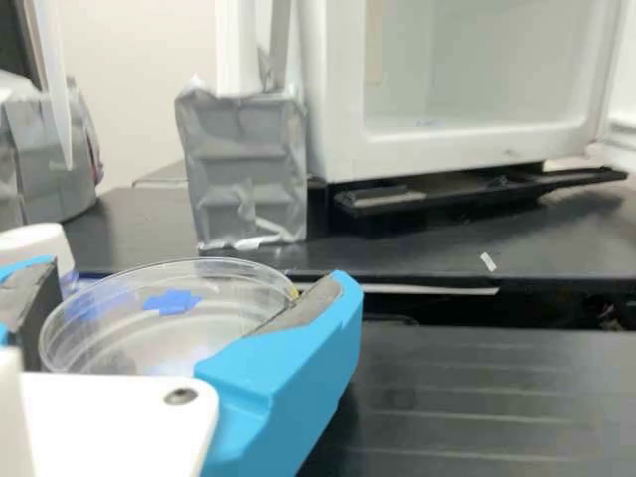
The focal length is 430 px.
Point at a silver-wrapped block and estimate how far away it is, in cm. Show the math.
Location: (244, 173)
Edges: (239, 96), (245, 250)
Span in the image = √((245 − 239)² + (250 − 96)²) = 154 px
True span ≈ 11.5 cm
Depth = focal length × true span ÷ span in the image = 430 × 11.5 ÷ 154 = 32.1 cm
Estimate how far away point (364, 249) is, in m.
0.33
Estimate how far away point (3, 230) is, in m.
0.36
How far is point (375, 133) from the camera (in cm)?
38.0
